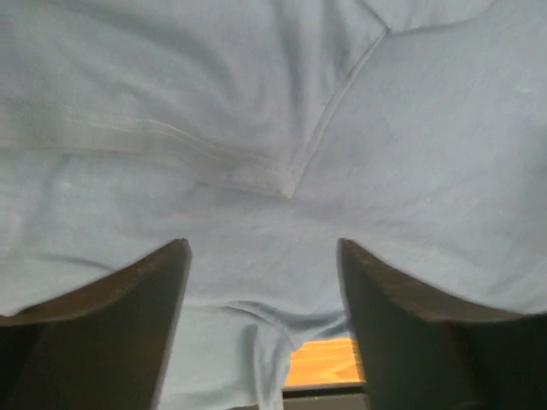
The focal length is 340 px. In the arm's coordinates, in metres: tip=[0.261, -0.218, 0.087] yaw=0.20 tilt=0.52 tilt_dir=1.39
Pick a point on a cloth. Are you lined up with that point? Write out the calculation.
Cloth: pixel (426, 171)
Going straight down, the gripper lands at: (244, 194)
Error right in the picture ~ 0.129 m
Error up in the picture ~ 0.006 m
Picture right, in the arm's axes = (cos(yaw), sin(yaw)) = (cos(0.20), sin(0.20)) = (0.980, 0.199)
Picture up, in the arm's axes = (-sin(yaw), cos(yaw)) = (-0.199, 0.980)
Move = error right * picture right + error up * picture up = 0.129 * (0.980, 0.199) + 0.006 * (-0.199, 0.980) = (0.125, 0.032) m
Target = tip + move = (0.261, -0.218) + (0.125, 0.032) = (0.386, -0.186) m
Distance to move = sqrt(0.125**2 + 0.032**2) = 0.129 m
Lined up (within 0.02 m)? 0.129 >= 0.02, so no
